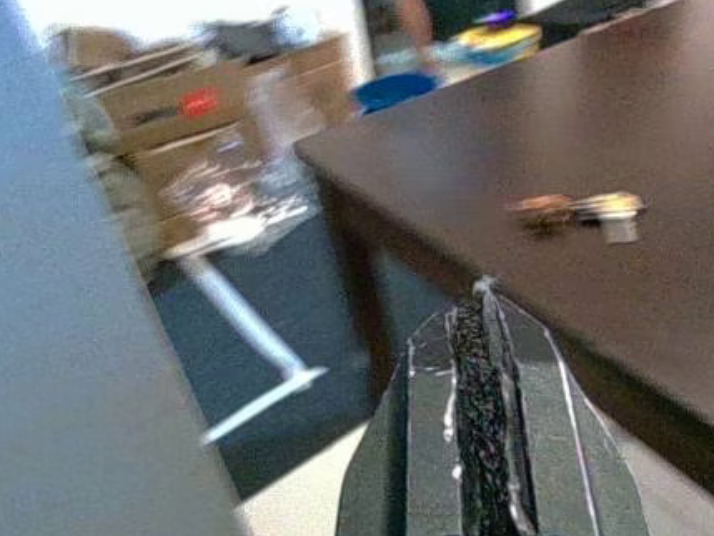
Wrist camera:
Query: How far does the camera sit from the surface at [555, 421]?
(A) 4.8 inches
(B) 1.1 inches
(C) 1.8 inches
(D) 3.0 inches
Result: D
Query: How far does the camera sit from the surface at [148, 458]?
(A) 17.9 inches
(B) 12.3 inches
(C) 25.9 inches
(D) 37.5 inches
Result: A
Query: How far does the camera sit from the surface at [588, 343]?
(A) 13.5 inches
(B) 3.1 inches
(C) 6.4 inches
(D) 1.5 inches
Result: A
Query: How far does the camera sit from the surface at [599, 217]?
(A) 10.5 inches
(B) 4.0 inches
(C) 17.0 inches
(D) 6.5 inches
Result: C
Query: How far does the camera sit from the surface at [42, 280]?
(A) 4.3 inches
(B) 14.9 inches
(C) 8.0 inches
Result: B
